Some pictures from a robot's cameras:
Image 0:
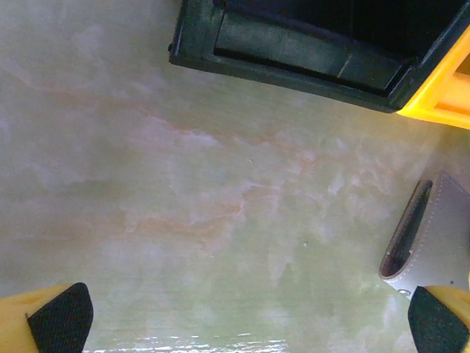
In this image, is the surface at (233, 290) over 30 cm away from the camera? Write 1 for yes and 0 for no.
0
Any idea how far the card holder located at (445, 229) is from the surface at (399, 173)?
~4.3 cm
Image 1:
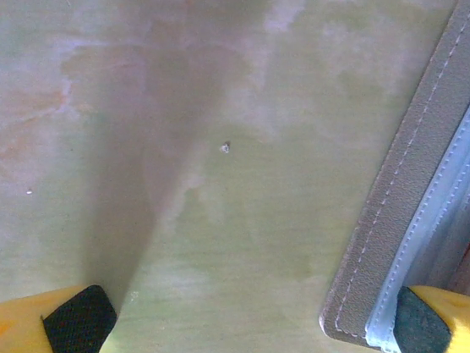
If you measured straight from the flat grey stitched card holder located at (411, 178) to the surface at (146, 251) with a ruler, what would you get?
Around 7.6 cm, point to point.
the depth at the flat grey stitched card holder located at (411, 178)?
Depth: 9.1 cm.
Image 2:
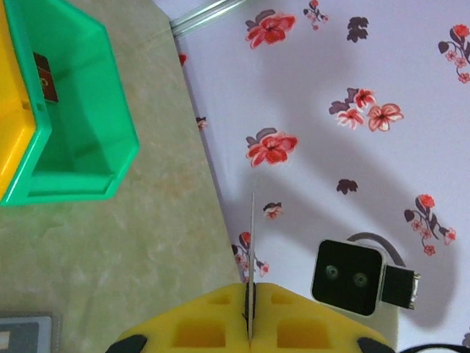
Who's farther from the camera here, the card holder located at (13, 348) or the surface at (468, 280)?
My answer is the surface at (468, 280).
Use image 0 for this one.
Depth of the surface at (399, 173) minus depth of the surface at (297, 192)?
Around 2.9 cm deeper.
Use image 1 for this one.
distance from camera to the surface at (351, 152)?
I'd say 9.0 cm.
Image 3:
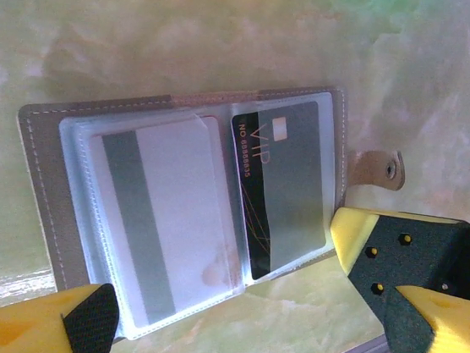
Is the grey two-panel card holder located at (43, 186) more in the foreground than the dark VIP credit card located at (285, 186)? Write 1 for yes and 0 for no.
1
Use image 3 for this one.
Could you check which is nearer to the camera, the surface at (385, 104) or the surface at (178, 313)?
Closer: the surface at (178, 313)
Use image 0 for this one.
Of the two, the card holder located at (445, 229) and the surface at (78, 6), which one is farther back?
Farther: the card holder located at (445, 229)
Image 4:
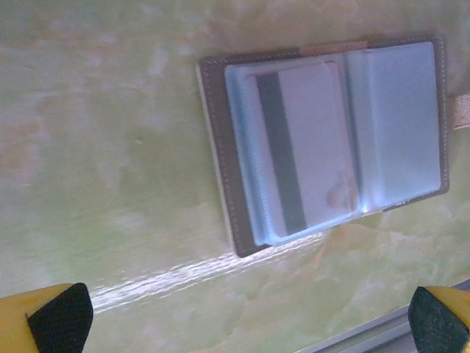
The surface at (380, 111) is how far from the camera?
Depth: 19.0 cm.
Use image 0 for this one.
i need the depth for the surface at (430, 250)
Looks like 18.6 cm.
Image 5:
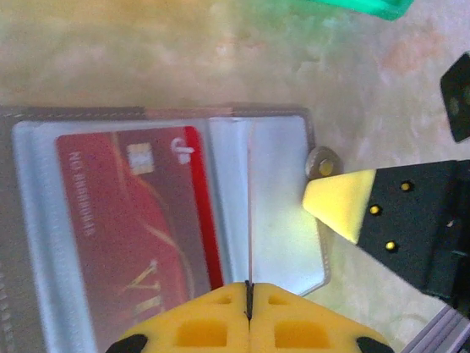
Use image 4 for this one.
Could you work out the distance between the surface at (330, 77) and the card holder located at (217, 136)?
They're about 6.9 cm apart.
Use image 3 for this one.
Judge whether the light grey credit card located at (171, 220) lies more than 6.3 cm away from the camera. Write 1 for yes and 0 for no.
1
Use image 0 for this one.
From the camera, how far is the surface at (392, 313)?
It's 19.8 cm away.
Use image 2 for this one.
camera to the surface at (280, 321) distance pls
The camera is 6.9 cm from the surface at (280, 321).
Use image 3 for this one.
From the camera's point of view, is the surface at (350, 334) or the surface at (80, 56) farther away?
The surface at (350, 334) is further away.
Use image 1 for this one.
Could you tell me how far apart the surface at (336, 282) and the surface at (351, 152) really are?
It comes to 3.8 cm.
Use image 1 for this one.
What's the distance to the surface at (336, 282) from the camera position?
9.5 cm from the camera.
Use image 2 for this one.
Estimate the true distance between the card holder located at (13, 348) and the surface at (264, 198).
Looks like 55.5 cm.
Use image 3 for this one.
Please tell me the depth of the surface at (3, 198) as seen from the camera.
Around 12.7 cm.
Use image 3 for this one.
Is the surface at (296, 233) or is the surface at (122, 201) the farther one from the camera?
The surface at (296, 233) is farther.
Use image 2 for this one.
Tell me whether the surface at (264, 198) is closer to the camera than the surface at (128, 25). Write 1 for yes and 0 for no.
0
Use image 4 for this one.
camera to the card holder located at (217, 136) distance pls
Approximately 17.0 cm.
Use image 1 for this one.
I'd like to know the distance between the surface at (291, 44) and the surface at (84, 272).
It comes to 8.3 cm.
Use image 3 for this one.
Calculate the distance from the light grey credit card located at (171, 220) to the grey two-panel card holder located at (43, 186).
5.2 cm
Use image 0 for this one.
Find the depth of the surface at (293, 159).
Approximately 17.9 cm.
